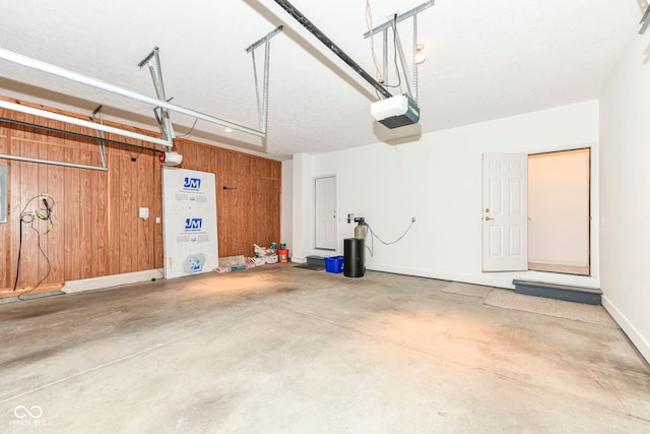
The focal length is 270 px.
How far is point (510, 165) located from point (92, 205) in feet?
24.6

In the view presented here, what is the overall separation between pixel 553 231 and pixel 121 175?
31.0 feet

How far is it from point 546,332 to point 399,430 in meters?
2.37

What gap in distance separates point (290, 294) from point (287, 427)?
2780mm

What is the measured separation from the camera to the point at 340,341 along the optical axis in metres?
2.70

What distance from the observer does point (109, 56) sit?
299 cm

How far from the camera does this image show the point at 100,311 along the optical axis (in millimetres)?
3576

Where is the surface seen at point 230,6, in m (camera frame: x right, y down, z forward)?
(-0.80, -1.78, 2.29)

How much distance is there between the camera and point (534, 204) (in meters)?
6.58

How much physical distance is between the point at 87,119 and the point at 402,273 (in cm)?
673

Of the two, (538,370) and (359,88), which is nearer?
(538,370)

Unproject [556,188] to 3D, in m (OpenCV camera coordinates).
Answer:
(5.45, -0.67, 6.36)

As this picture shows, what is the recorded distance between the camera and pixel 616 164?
3262 millimetres

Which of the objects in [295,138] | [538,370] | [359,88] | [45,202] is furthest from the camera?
[295,138]

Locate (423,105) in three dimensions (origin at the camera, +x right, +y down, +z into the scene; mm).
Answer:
(1561, -1779, 4297)

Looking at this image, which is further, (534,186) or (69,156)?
(534,186)

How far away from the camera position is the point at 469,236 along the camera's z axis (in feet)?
16.8

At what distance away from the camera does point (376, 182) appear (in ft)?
21.0

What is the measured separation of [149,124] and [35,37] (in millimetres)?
2696

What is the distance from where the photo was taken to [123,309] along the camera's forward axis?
3652 millimetres

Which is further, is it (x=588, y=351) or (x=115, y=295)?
(x=115, y=295)

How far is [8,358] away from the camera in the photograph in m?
2.38

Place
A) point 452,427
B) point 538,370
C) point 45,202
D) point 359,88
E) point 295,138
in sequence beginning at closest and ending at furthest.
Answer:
point 452,427, point 538,370, point 359,88, point 45,202, point 295,138
